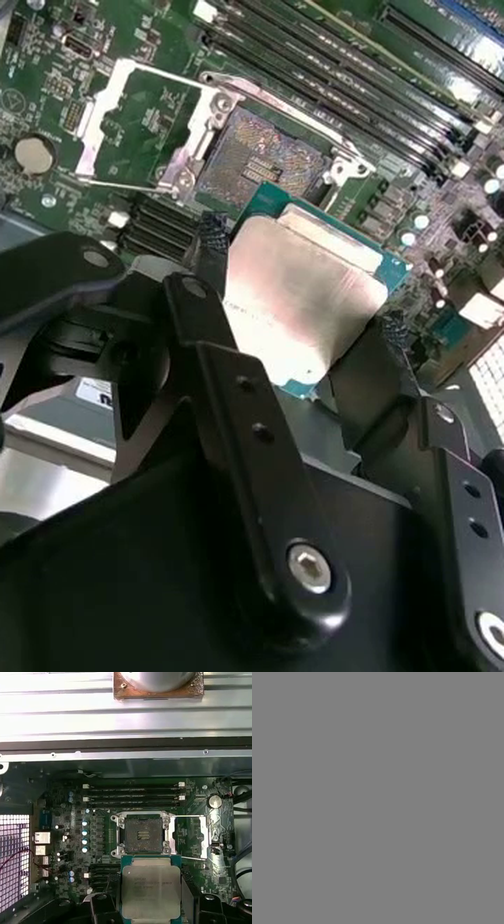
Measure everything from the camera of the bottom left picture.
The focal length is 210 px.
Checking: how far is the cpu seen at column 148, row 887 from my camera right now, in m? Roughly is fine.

Somewhere near 0.15 m.

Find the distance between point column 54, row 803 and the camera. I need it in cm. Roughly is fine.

Around 34 cm.

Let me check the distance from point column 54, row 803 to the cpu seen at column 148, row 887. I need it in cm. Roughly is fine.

That's roughly 24 cm.

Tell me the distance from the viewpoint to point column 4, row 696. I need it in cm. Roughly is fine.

38 cm, roughly.

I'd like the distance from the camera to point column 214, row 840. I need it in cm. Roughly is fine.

Roughly 32 cm.

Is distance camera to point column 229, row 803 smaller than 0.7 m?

Yep

